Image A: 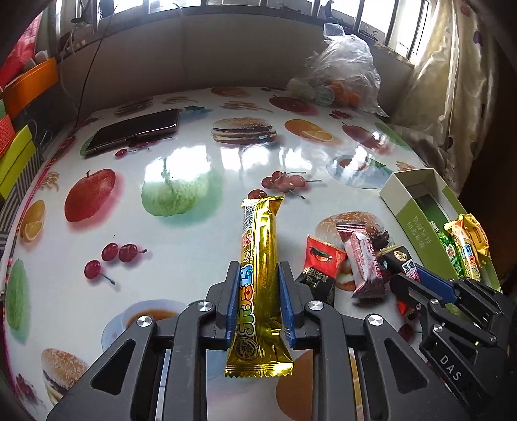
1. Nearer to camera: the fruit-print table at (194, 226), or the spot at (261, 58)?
The fruit-print table at (194, 226)
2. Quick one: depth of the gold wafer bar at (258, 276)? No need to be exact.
Roughly 11 cm
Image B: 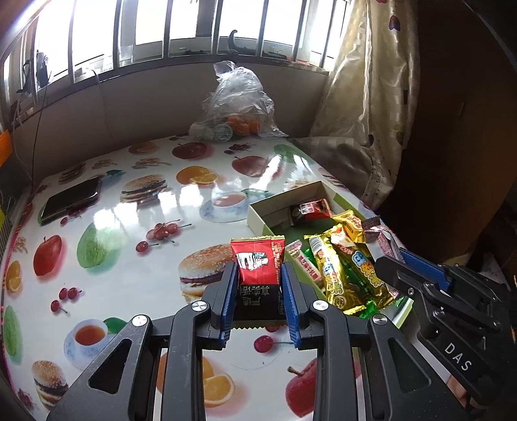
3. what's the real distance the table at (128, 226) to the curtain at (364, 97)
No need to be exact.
Roughly 74 cm
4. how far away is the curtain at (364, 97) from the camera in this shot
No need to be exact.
Roughly 51 cm
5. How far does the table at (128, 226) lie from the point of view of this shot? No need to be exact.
Roughly 26 cm
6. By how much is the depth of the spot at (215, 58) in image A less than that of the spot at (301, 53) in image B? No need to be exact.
22 cm
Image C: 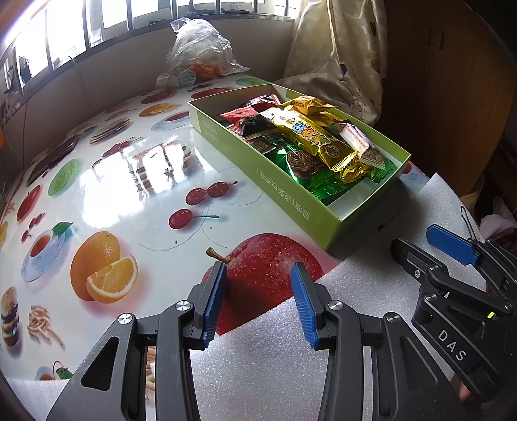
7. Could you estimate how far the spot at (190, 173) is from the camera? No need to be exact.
Roughly 19 cm
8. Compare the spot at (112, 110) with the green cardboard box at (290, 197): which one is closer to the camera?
The green cardboard box at (290, 197)
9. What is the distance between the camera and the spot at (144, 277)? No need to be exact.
Roughly 12 cm
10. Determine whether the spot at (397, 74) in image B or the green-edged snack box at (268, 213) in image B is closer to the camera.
The green-edged snack box at (268, 213) in image B
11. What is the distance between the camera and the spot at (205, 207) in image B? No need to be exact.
Roughly 30 cm
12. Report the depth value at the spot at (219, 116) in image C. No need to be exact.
Roughly 26 cm
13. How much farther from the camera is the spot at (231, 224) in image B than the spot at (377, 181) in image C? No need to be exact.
12 cm
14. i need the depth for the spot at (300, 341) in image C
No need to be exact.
Roughly 10 cm
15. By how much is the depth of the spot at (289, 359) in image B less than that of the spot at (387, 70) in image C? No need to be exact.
28 cm
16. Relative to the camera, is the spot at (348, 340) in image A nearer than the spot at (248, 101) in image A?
Yep
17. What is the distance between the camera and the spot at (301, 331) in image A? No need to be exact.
Roughly 7 cm
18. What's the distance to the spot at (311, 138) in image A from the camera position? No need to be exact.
Roughly 27 cm
